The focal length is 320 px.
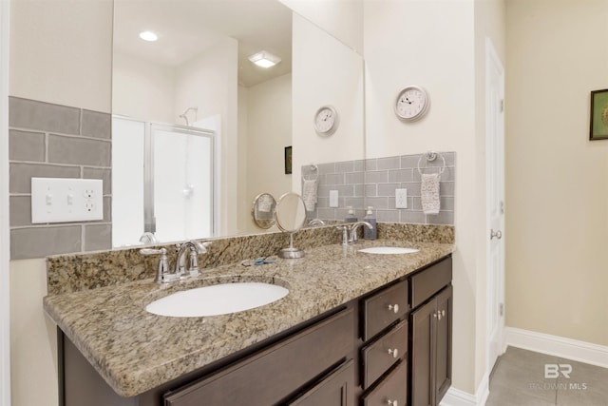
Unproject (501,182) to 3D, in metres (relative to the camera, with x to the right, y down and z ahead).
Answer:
(1.46, -0.15, 2.35)

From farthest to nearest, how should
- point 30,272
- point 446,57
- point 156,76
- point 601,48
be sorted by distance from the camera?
1. point 601,48
2. point 446,57
3. point 156,76
4. point 30,272

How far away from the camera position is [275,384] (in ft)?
2.26

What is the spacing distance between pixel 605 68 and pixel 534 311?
1775mm

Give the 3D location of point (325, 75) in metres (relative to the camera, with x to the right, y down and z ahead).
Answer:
(0.13, -0.75, 1.86)

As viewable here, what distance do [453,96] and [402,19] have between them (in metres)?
0.61

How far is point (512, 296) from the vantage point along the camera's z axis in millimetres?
2510

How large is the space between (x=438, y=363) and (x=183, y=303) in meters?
1.30

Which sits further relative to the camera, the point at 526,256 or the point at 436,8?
the point at 526,256

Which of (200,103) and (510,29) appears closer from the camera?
(200,103)

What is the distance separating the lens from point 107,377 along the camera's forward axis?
478 millimetres

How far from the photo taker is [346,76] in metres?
2.01

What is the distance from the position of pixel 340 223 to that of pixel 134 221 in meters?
1.21

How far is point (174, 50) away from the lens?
44.7 inches

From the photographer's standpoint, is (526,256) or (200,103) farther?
(526,256)

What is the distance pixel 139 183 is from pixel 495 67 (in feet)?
7.69

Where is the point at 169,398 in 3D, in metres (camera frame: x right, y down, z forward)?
(-0.22, 0.31, 0.51)

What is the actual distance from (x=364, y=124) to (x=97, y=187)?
5.35 ft

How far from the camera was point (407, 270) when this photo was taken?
1167 mm

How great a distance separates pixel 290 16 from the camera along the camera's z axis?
159 cm

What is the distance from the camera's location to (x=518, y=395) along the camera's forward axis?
6.17 ft

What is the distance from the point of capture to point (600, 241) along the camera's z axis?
2.18m

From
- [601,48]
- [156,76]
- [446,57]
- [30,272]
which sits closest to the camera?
[30,272]
